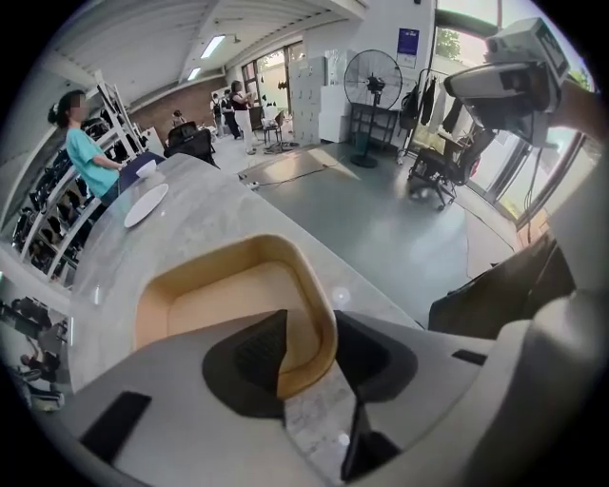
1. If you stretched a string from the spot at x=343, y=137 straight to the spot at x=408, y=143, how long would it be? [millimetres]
Approximately 1237 millimetres.
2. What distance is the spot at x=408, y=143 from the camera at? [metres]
It's about 1.993 metres away.
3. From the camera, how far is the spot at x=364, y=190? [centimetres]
Its depth is about 152.0 centimetres.
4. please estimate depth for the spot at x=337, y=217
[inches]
Roughly 51.2 inches.
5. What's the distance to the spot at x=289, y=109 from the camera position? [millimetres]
About 3482 millimetres.
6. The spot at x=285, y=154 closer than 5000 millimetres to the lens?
Yes.
